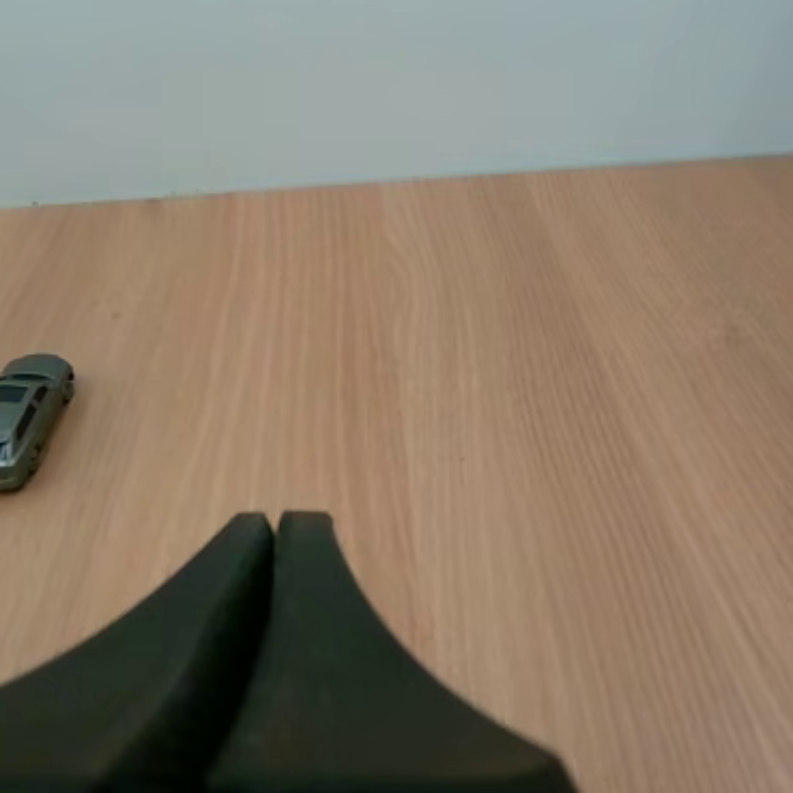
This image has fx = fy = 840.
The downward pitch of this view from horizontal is 41°.
